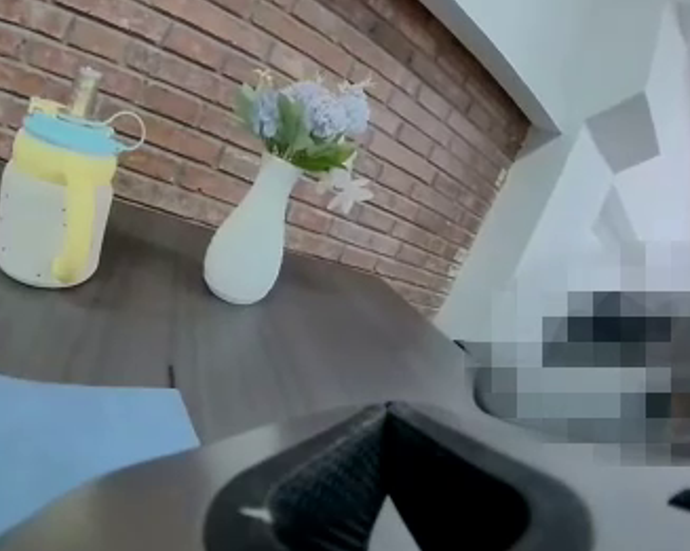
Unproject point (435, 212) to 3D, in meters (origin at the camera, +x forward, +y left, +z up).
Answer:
(0.898, -0.266, 0.187)

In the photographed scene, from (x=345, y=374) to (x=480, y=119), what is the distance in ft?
2.715

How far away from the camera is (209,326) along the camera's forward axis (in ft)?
1.161

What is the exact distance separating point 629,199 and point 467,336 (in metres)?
1.189

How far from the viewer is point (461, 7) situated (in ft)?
1.689

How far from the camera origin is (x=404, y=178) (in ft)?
2.637

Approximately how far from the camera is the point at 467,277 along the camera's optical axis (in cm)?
102.5

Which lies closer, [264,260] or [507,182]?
[264,260]

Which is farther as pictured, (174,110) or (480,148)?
(480,148)

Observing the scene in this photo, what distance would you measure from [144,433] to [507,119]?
1111mm

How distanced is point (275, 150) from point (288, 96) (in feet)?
0.245

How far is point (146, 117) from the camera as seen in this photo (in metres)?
0.508

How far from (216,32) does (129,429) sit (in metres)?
0.635

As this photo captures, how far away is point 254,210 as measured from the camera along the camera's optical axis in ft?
1.298

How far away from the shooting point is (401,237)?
885 mm

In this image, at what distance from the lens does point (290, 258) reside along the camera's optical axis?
0.698m

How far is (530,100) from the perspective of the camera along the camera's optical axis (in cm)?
73.3

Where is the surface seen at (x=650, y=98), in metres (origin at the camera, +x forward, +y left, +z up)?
(0.613, -0.905, 0.524)

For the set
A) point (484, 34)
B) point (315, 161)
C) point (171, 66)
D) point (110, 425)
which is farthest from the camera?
point (484, 34)

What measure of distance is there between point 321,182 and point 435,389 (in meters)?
0.328

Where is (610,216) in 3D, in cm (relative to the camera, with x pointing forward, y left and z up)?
(132.5, -139.4, 29.7)

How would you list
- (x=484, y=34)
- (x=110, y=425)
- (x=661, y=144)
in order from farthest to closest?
1. (x=661, y=144)
2. (x=484, y=34)
3. (x=110, y=425)

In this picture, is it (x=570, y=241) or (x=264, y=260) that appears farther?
(x=570, y=241)
